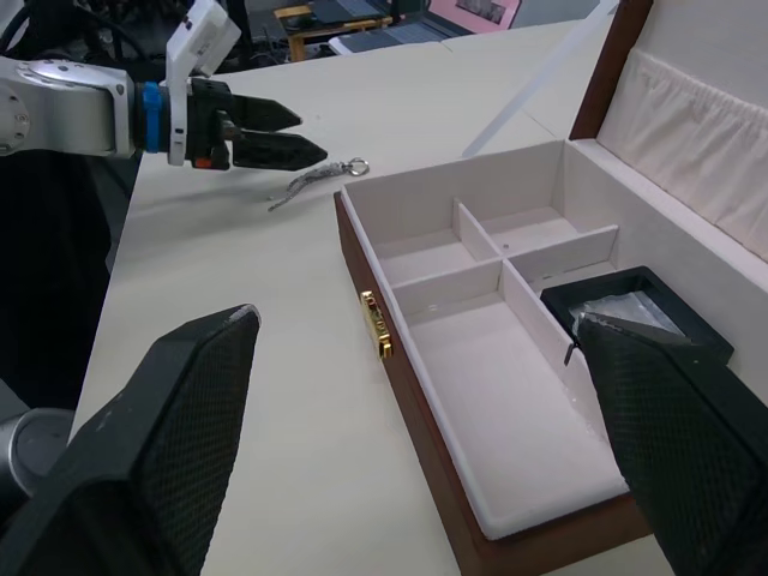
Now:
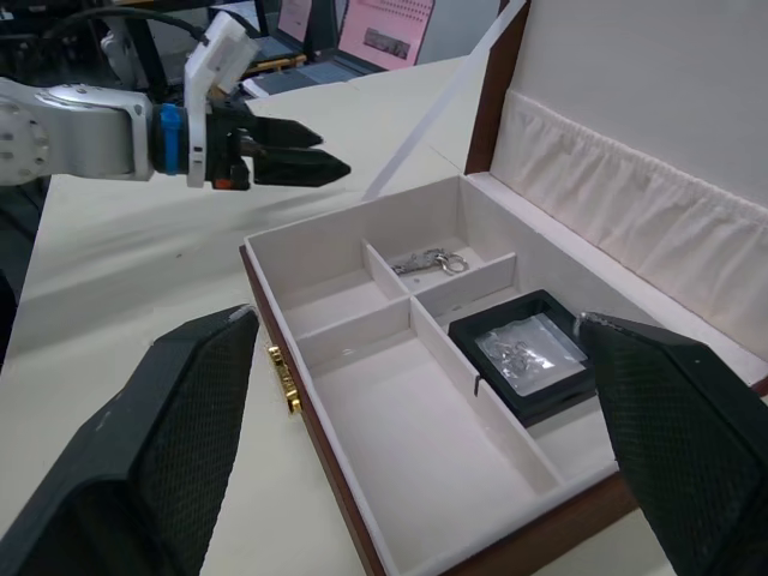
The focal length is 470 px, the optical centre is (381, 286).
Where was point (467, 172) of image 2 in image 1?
[572, 137]
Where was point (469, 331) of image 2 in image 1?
[563, 300]
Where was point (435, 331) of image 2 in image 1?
[528, 296]
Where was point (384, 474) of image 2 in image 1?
[465, 429]
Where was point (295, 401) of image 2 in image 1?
[387, 345]
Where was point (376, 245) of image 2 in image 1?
[468, 205]
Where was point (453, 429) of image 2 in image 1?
[538, 395]
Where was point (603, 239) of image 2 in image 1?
[723, 217]
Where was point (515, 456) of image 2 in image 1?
[604, 430]
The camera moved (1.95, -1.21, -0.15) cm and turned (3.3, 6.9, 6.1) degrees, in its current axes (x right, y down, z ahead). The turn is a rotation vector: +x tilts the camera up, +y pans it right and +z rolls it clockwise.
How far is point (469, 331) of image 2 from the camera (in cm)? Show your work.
In image 1: (563, 300)
Lens distortion: small
With the camera's turn undone = (563, 300) rotated by (-3.3, -6.9, -6.1) degrees = (503, 310)
Parallax in x = 503 - 469 = 34 px
Pixels from centre = 503 - 381 = 122 px
Depth = (focal length * move right - pixels from centre * move ahead) / parallax = (470 * 1.95 - 122 * (-0.15)) / 34 = (916.5 - (-18.3)) / 34 = 934.8 / 34 = 27.5 cm
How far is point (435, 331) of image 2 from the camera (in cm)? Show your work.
In image 1: (528, 296)
Lens distortion: small
With the camera's turn undone = (528, 296) rotated by (-3.3, -6.9, -6.1) degrees = (470, 310)
Parallax in x = 470 - 435 = 35 px
Pixels from centre = 470 - 381 = 89 px
Depth = (focal length * move right - pixels from centre * move ahead) / parallax = (470 * 1.95 - 89 * (-0.15)) / 35 = (916.5 - (-13.35)) / 35 = 929.85 / 35 = 26.6 cm
